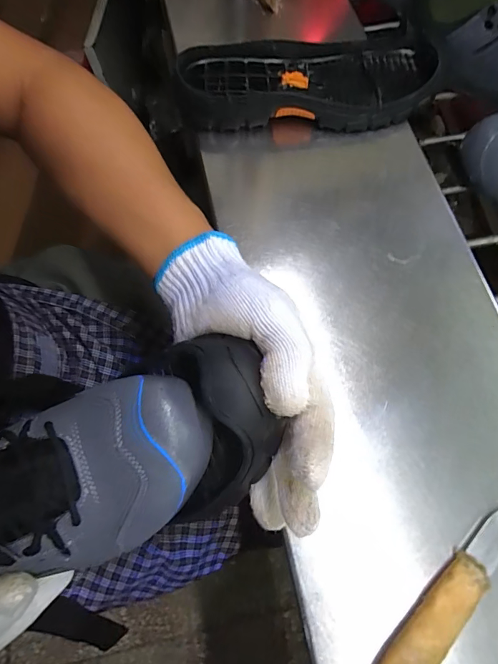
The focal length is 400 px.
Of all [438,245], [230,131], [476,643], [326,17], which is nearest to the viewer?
[476,643]

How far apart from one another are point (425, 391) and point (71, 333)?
36.3 cm

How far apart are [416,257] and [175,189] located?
24.0 centimetres

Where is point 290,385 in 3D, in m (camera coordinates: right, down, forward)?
(0.022, 0.029, 0.216)

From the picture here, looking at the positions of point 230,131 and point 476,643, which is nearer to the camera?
point 476,643

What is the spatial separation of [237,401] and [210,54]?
41.0 cm

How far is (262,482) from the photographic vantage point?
25.8cm

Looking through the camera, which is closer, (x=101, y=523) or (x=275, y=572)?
(x=101, y=523)

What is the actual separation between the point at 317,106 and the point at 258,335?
314 mm

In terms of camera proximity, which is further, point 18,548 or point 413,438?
point 413,438

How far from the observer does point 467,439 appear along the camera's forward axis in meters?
0.329

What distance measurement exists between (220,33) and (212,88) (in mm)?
128

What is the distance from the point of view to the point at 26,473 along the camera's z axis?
8.67 inches

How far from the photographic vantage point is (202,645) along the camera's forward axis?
0.881 meters

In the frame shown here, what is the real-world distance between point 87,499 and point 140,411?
0.060 m

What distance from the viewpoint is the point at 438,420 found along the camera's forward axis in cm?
33.5

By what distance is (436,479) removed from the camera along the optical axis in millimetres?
318

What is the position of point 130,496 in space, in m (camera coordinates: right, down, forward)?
(-0.067, 0.094, 0.228)

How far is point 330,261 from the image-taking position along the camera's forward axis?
0.390 meters

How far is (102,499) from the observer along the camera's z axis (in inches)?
9.08

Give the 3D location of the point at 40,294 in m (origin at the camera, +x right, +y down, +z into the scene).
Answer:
(-0.237, -0.043, 0.455)

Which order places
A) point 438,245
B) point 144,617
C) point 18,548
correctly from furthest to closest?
point 144,617
point 438,245
point 18,548

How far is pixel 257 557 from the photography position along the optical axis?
3.052 feet
